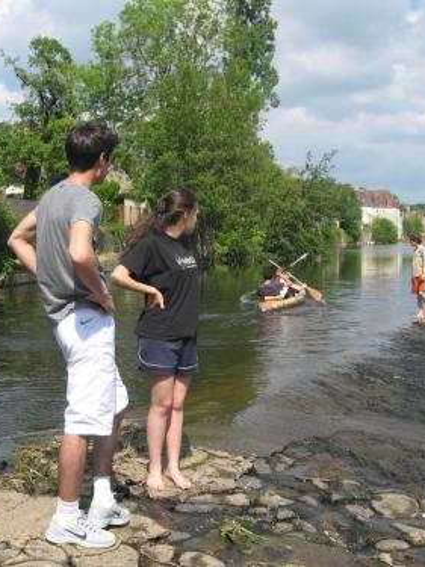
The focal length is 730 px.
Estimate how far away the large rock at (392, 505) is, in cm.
485.9
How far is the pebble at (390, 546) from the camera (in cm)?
422.3
